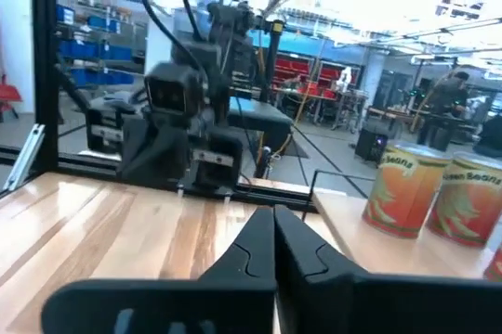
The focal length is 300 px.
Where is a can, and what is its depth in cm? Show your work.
Position in the image: (413, 165)
Edges: (388, 232), (421, 146)
Size in pixels = sqrt((421 - 388)**2 + (232 - 146)**2) = 92 px
True size ~ 10.6 cm
Depth = focal length * true size / size in pixels = 300 * 10.6 / 92 = 34.6 cm
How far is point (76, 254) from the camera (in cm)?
45.0
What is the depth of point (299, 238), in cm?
7.8
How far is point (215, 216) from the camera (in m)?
0.645
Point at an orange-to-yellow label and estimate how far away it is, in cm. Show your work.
Position in the image: (477, 189)
Edges: (458, 242), (483, 168)
Size in pixels = sqrt((483 - 458)**2 + (242 - 168)**2) = 78 px
True size ~ 9.3 cm
Depth = focal length * true size / size in pixels = 300 * 9.3 / 78 = 35.8 cm
